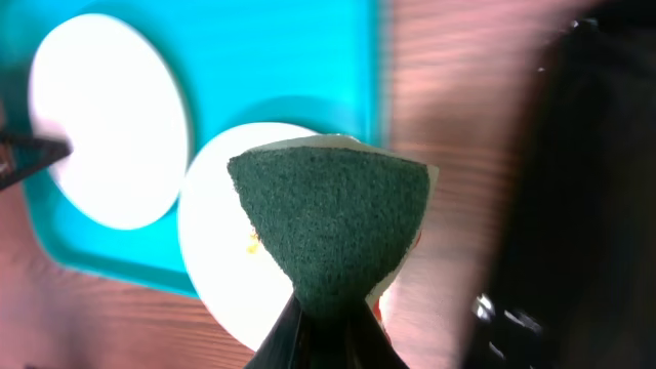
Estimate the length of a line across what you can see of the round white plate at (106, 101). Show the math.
Real span: about 19.6 cm
Edge pixels: (69, 19), (151, 223)
Span in the image = sqrt((151 - 69)^2 + (223 - 19)^2) = 220 px
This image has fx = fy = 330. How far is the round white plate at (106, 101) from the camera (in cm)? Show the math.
Depth = focal length * real span / span in the image = 330 * 19.6 / 220 = 29.4 cm
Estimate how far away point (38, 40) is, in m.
0.330
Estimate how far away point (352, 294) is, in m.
0.076
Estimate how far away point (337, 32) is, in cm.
22.6
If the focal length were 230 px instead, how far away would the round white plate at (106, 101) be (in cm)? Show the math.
Depth = focal length * real span / span in the image = 230 * 19.6 / 220 = 20.5 cm
